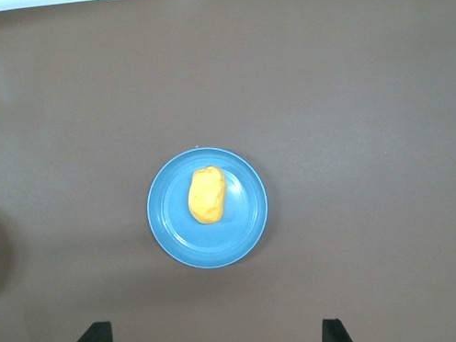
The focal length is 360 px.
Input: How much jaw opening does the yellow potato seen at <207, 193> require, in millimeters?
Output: ~58 mm.
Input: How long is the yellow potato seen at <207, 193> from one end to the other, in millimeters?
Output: ~90 mm.
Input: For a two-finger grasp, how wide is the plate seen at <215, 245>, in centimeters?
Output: ~19.7 cm.
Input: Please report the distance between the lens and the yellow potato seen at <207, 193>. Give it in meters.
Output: ~0.556 m.
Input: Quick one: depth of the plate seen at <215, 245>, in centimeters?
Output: ~59.8 cm.
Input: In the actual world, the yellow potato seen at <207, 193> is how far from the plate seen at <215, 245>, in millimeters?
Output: ~98 mm.
